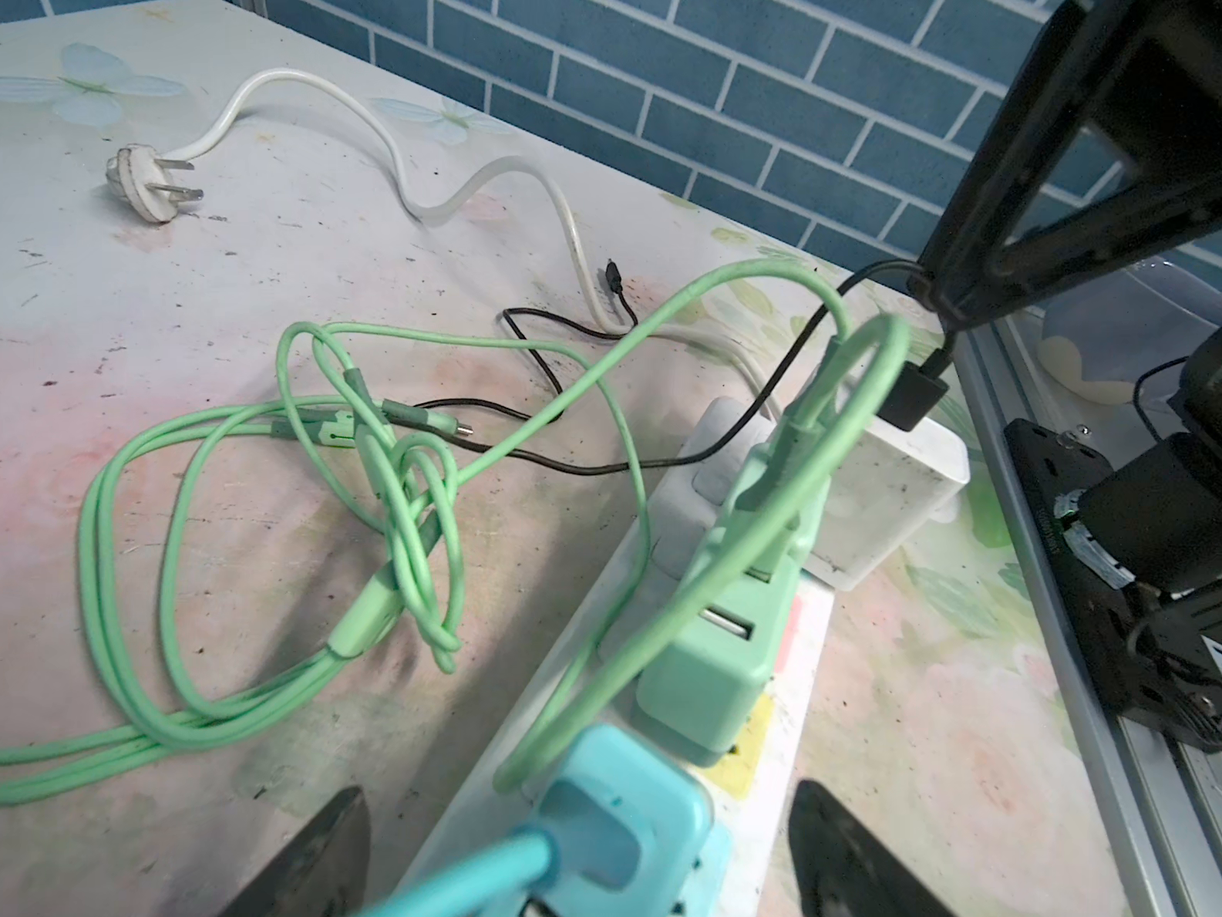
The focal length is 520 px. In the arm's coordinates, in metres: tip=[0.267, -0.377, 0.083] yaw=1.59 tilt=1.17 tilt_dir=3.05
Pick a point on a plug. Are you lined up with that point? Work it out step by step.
Plug: at (140, 178)
Where the gripper would land if lowered straight down: (510, 867)
Error right in the image ≈ -0.202 m
Error up in the image ≈ 0.259 m
Image right, in the arm's axes = (cos(yaw), sin(yaw)) = (cos(1.59), sin(1.59)) = (-0.019, 1.000)
Image up, in the arm's axes = (-sin(yaw), cos(yaw)) = (-1.000, -0.019)
Move = error right × image right + error up × image up = -0.202 × (-0.019, 1.000) + 0.259 × (-1.000, -0.019) = (-0.255, -0.207) m
Goal = tip + move = (0.267, -0.377) + (-0.255, -0.207) = (0.012, -0.584) m
Distance to move = √((-0.255)² + (-0.207)²) = 0.328 m
Lined up (within 0.02 m)? 0.328 ≥ 0.02, so no
